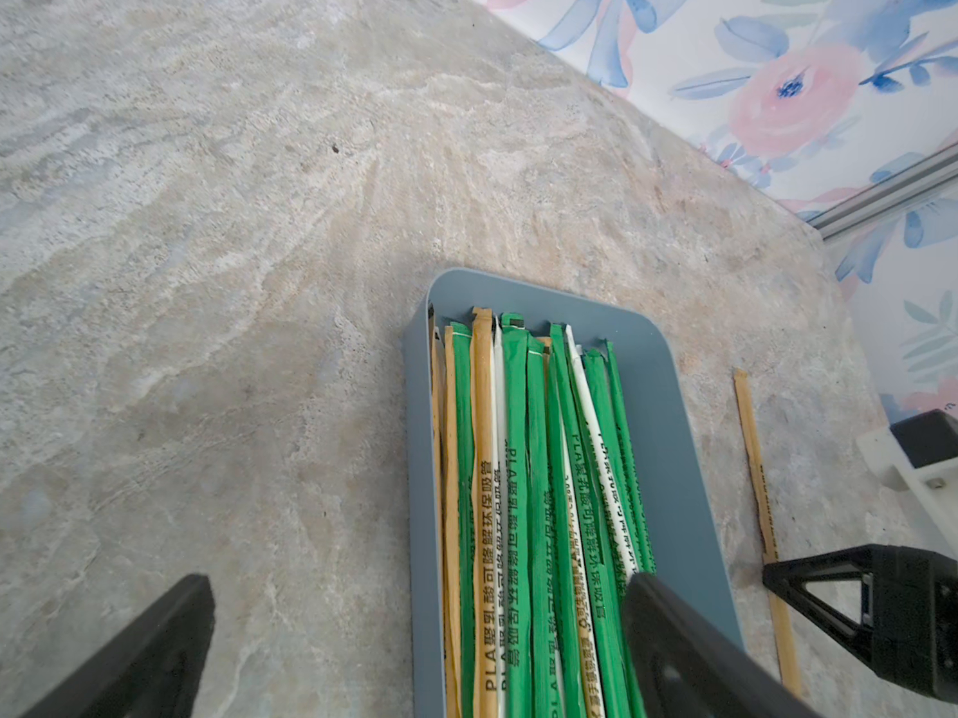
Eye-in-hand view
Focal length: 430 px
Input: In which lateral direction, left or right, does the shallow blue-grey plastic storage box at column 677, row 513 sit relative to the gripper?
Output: right
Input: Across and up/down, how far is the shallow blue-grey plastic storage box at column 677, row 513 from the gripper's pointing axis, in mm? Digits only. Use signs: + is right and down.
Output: (154, 117)
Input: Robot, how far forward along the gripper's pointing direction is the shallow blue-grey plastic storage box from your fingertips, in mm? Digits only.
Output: 129
